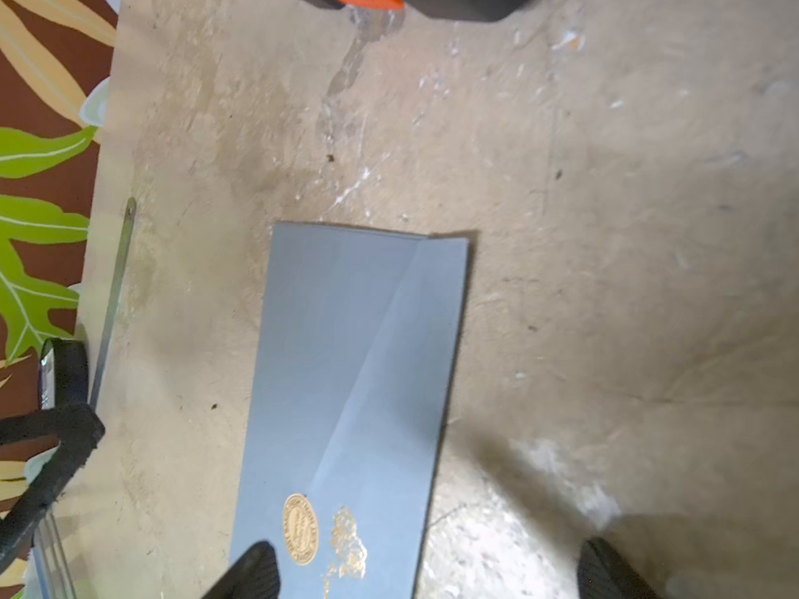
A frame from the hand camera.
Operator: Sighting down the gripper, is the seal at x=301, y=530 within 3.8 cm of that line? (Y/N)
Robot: N
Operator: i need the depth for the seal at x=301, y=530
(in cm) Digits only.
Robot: 16.6
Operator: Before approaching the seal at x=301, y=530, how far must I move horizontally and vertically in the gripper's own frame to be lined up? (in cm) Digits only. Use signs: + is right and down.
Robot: [-5.1, 5.4]
